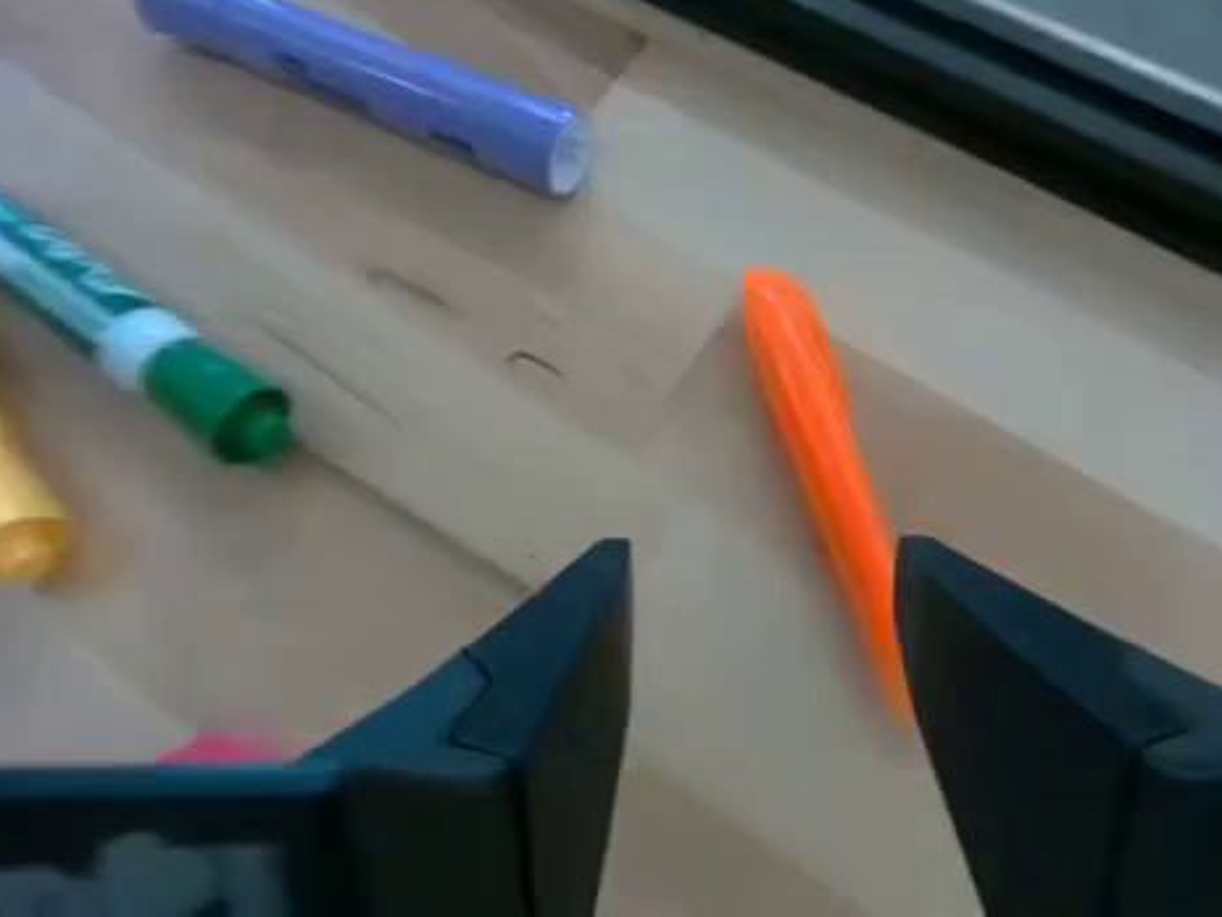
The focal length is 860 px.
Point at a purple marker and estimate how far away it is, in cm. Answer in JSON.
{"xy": [362, 75], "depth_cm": 18.7}
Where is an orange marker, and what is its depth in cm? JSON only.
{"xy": [815, 483], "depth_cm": 16.3}
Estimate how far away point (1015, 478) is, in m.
0.165
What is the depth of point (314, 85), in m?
0.195
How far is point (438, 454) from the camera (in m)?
0.175
